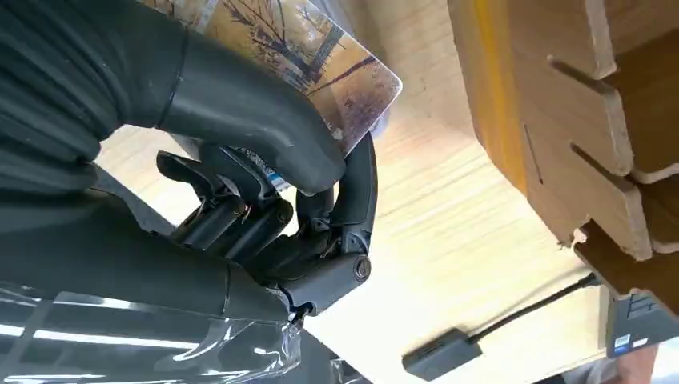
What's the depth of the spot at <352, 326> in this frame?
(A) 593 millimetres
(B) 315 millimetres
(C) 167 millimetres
B

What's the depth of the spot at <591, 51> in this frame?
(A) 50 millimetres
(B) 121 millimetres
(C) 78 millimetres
C

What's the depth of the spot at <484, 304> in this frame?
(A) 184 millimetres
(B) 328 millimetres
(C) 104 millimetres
B

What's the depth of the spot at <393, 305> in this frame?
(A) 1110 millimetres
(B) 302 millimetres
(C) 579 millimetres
B

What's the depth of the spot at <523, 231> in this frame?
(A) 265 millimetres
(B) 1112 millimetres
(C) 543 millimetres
A

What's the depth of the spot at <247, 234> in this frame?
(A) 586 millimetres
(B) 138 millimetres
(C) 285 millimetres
B

